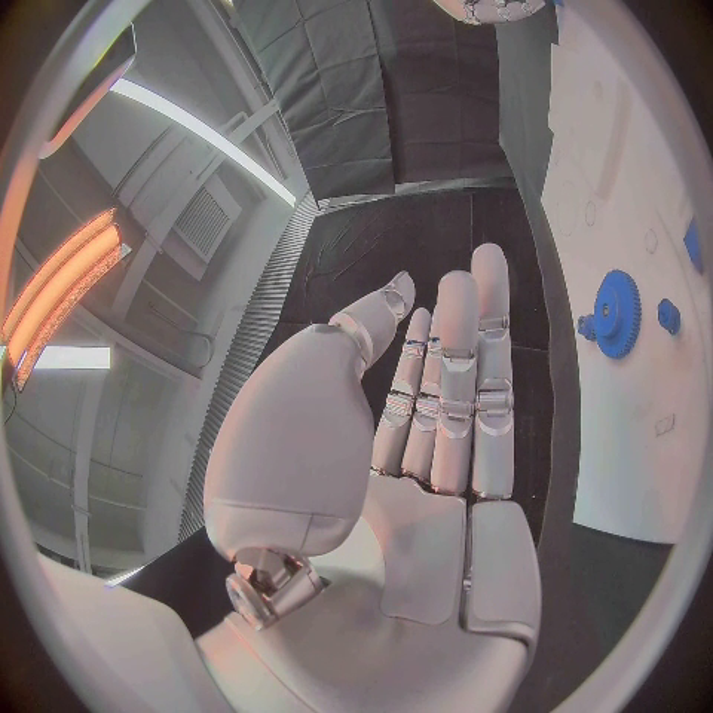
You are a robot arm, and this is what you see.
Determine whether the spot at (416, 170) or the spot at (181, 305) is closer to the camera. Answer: spot at (416, 170)
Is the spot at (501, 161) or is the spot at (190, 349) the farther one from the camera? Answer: spot at (190, 349)
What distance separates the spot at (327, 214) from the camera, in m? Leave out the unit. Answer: 1.32
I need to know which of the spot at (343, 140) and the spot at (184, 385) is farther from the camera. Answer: spot at (184, 385)
